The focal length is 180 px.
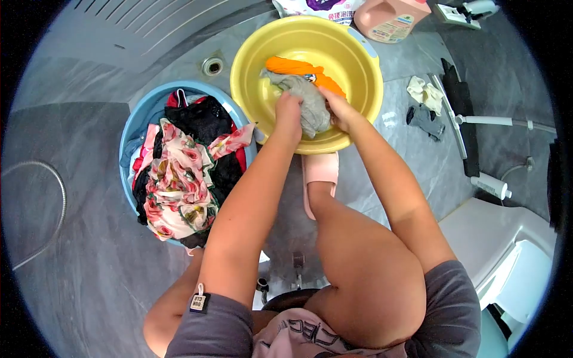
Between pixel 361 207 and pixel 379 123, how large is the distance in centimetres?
28.4

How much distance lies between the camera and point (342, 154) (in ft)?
1.81

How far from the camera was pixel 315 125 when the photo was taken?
1.309 ft

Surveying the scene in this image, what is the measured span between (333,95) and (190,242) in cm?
52.6

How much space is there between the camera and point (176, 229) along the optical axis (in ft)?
1.33

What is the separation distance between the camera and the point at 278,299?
519 mm

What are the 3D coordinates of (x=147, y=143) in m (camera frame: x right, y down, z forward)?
(-0.359, -0.116, 0.385)

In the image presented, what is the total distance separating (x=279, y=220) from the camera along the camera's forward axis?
0.70 meters

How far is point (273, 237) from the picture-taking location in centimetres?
69.5

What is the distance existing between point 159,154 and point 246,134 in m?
0.24

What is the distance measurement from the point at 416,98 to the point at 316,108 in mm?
431

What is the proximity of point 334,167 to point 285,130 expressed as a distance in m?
0.24

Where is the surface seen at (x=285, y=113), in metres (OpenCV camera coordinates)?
(0.006, -0.135, 0.319)

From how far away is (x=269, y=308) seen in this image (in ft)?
1.66

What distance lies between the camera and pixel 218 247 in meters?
0.23

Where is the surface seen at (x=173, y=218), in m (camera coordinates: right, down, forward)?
(-0.265, 0.079, 0.390)

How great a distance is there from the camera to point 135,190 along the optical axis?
415 mm

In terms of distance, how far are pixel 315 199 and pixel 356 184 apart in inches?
7.42
